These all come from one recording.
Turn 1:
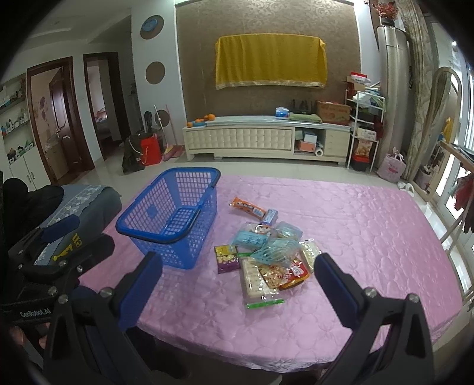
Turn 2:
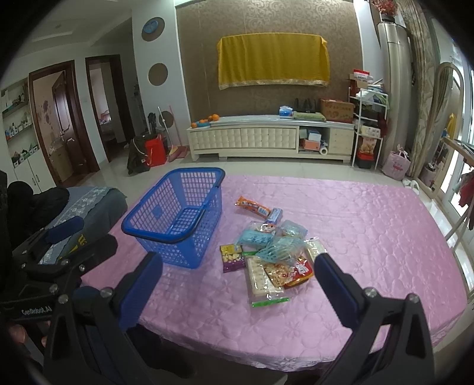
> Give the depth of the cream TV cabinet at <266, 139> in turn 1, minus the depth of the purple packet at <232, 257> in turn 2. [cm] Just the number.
121.3
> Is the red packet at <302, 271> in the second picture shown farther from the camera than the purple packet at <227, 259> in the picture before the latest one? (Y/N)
N.
